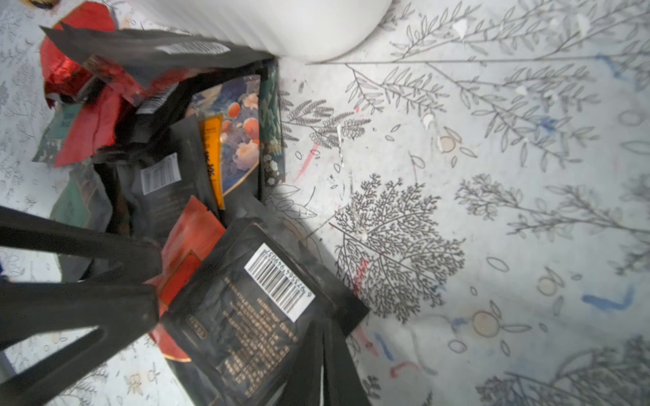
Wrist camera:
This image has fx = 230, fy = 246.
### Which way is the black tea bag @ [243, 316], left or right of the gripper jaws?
Left

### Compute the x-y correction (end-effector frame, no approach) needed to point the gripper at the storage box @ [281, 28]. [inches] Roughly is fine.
Left by 1 inch and up by 4 inches

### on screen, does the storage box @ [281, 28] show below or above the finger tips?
Above

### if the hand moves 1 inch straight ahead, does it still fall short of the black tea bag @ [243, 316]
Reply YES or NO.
NO

